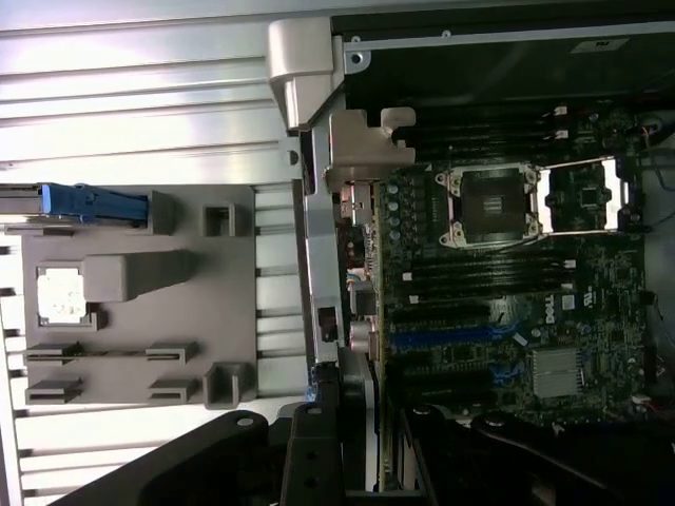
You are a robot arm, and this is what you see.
Prompt: Can you tell how far the CPU socket at pixel column 490, row 197 is from the camera?
Response: Around 37.6cm

Prompt: What gripper opening do I need for the CPU socket at pixel column 490, row 197?
Response: Around 8.0cm

